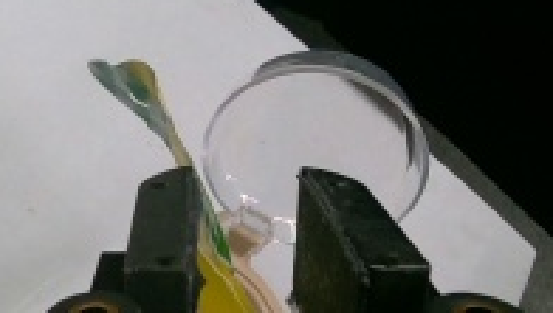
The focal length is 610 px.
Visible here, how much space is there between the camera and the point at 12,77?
1.156ft

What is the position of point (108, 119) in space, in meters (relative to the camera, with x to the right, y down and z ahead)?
(-0.104, -0.023, 0.371)

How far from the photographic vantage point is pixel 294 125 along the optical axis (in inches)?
8.77

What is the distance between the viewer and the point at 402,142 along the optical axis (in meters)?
0.219

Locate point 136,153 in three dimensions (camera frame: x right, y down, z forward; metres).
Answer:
(-0.086, -0.002, 0.369)

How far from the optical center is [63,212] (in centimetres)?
32.2

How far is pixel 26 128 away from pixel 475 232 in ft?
1.099

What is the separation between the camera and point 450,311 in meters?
0.077

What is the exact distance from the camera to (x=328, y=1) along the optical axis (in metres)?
0.649

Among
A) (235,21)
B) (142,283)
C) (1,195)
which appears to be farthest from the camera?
(235,21)

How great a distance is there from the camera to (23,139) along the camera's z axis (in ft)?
1.095

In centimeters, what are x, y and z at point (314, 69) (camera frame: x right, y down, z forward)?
(1.2, -2.8, 20.8)

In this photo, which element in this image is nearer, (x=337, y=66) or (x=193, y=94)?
(x=337, y=66)

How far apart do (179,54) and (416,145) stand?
0.838ft

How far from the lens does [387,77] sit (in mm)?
210

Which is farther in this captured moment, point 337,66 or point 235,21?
point 235,21

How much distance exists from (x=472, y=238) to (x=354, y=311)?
1.393 feet

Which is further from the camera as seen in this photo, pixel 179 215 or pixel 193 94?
pixel 193 94

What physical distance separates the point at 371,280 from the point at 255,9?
447 mm

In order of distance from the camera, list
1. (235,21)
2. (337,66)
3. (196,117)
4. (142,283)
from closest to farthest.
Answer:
(142,283), (337,66), (196,117), (235,21)

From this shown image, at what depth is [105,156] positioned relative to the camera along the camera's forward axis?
35.6 cm

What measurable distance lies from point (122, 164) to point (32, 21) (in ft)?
0.380

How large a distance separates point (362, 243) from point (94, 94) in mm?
322
